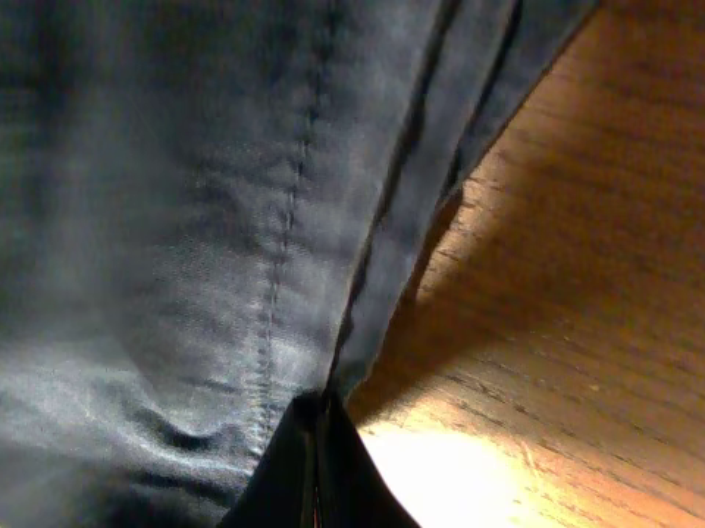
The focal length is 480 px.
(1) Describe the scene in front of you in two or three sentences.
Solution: A dark bluish-grey piece of fabric with stitched seams lies on a brown wood-grain surface. The dark tips of the gripper are at the fabric's edge, at the bottom of the view. A bright patch of light shines on the wood beside them.
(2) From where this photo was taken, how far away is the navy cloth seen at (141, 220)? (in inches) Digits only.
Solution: 3.6
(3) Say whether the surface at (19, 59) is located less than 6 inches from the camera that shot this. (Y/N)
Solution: Y.
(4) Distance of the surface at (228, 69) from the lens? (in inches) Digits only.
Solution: 2.7
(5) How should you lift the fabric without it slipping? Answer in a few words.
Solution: Pinch the layered edge firmly, lift slowly.
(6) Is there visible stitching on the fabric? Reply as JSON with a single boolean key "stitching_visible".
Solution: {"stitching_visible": true}
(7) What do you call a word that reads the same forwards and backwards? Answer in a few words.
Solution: A palindrome.
